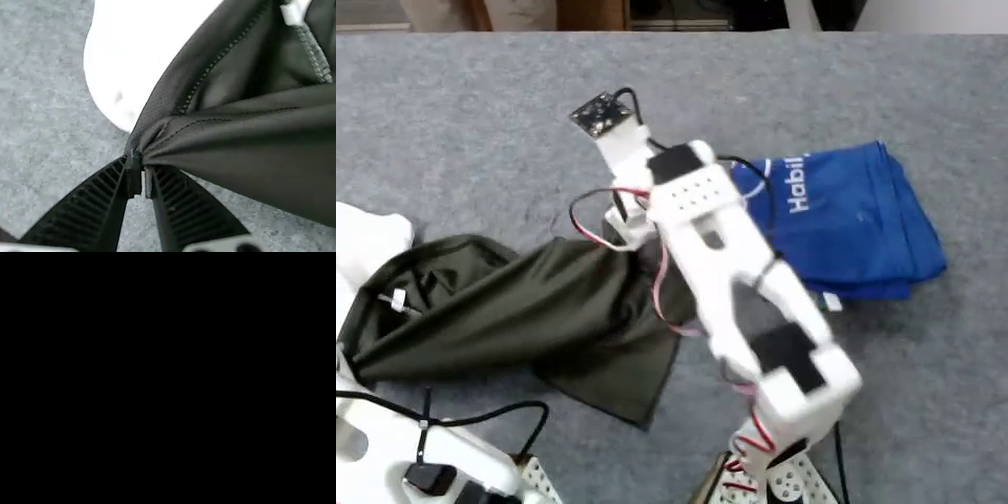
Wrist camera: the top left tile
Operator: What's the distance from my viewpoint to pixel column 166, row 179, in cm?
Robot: ~11.2 cm.
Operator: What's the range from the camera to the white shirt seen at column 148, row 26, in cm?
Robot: ~17.6 cm.
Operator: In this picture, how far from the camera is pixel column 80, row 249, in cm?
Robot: ~7.9 cm.
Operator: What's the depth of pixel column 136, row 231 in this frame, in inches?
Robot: ~8.5 in.
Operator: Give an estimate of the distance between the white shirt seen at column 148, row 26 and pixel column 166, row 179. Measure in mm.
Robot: ~104 mm.
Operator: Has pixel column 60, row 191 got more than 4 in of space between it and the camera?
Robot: Yes.
